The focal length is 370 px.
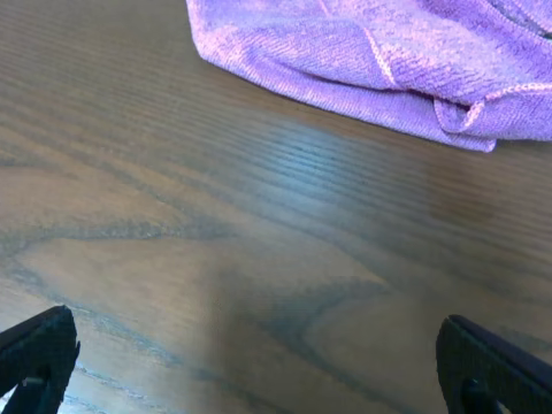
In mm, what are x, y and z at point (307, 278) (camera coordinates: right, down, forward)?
(15, 34, 179)

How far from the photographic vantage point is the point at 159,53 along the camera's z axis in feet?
0.751

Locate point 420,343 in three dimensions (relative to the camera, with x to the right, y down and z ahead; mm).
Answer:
(65, 61, 171)

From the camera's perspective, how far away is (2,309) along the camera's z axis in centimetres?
15.8

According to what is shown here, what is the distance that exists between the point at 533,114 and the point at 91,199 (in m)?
0.216

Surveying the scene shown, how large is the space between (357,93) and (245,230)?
101mm

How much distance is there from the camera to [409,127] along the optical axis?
21.5 cm

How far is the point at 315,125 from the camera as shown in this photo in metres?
0.217

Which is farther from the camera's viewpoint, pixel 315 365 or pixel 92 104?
pixel 92 104

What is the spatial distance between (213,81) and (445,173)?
0.474 ft

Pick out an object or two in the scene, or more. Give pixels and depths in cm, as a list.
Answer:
- purple cloth (396, 58): 19.7 cm

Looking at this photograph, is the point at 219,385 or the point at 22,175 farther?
the point at 22,175

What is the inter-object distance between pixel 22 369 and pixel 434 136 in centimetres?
21.3

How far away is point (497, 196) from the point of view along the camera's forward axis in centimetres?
20.9

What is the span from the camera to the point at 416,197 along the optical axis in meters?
0.203

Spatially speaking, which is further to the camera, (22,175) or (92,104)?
(92,104)

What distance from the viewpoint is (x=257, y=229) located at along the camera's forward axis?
186 mm

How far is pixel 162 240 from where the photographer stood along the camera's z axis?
179 millimetres
